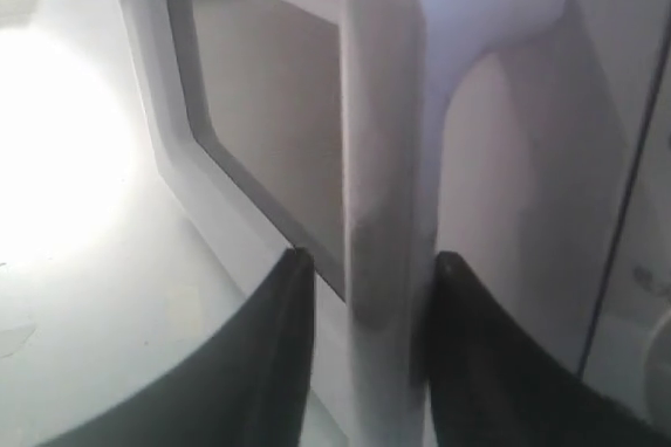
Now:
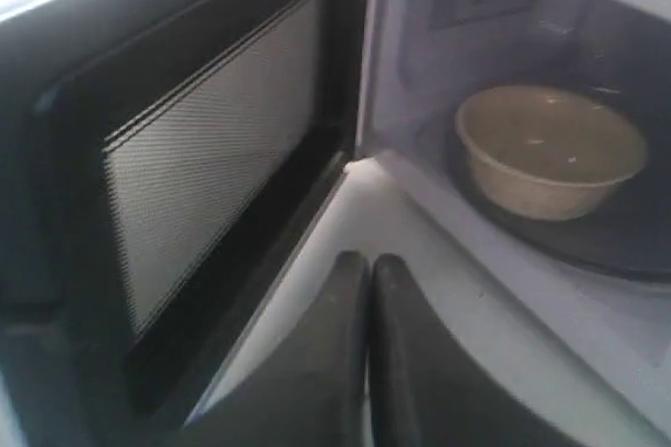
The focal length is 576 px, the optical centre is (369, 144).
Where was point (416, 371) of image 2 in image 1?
on the gripper
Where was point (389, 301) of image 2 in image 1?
on the gripper
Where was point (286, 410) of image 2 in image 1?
on the gripper
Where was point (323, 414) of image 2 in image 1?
on the gripper
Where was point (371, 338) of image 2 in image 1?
on the gripper
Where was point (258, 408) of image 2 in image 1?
on the gripper
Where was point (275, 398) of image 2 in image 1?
on the gripper
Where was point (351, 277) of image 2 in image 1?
on the gripper
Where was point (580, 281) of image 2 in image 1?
hidden
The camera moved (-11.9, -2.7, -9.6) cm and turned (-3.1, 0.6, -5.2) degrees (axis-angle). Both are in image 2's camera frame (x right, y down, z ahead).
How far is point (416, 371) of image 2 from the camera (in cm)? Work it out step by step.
Match in image 1: it moves with the camera, so can't triangulate
Estimated depth ≈ 7.5 cm
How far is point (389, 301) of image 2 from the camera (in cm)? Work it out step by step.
Match in image 1: it moves with the camera, so can't triangulate
Estimated depth ≈ 9.5 cm
